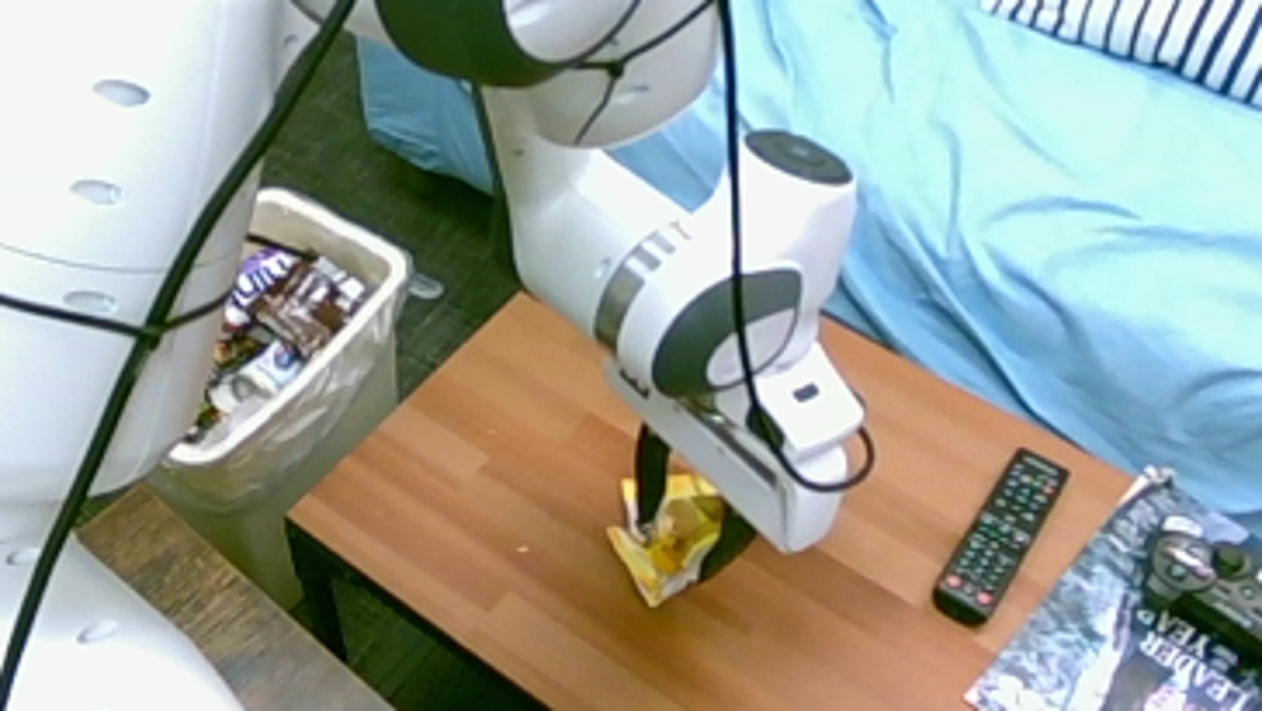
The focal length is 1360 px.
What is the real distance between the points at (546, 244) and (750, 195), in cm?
11.9
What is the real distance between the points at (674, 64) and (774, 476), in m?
0.390
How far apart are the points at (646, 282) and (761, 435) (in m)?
0.157
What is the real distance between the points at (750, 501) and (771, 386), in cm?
9.3
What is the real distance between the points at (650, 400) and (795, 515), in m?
0.144
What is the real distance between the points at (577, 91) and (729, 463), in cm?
40.5
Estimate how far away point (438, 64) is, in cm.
40.9
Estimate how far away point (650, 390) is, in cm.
95.1
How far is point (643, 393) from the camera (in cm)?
95.9
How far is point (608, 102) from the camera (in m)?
0.569
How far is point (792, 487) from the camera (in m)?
0.844
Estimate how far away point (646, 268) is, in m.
0.749
